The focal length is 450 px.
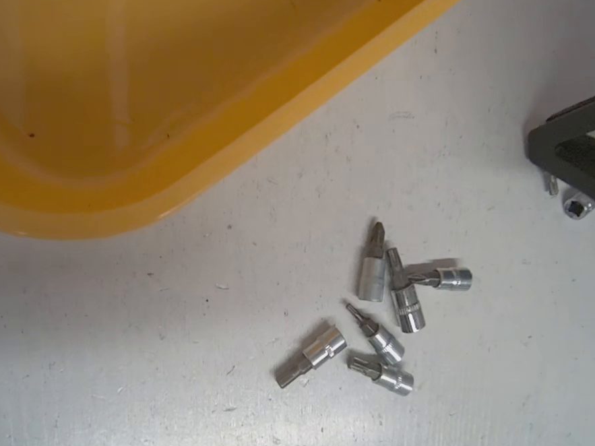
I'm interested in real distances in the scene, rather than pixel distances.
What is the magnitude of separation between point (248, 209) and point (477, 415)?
16.6 cm

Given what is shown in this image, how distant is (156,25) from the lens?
17.2 centimetres

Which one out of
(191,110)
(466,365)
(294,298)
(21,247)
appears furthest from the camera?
(466,365)

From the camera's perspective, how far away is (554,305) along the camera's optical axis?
270 millimetres

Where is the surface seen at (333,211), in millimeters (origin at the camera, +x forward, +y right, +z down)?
(210, 16, -3)

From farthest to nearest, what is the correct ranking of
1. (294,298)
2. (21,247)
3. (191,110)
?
(294,298), (191,110), (21,247)

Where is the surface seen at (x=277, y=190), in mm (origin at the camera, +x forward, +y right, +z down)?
(198, -9, -12)

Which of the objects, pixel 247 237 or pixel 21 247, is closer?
pixel 21 247

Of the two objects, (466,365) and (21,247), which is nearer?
(21,247)

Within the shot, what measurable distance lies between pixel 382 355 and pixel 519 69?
0.153 meters

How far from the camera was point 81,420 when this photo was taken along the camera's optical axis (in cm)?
16.2

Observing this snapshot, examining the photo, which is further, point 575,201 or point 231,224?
point 575,201

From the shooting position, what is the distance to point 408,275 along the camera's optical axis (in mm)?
225

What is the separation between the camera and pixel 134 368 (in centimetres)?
17.1

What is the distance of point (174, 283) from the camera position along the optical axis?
0.178 meters

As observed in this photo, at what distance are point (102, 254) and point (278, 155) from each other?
82mm

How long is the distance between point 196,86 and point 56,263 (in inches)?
3.23

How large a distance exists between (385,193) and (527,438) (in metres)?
0.164

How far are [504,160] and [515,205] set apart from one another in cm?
2.3

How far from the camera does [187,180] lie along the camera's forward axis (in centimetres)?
11.0

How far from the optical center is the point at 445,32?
234mm

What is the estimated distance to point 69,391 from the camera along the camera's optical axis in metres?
0.160

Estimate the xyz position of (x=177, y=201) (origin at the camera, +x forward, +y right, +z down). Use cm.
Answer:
(11.0, -2.9, -0.4)
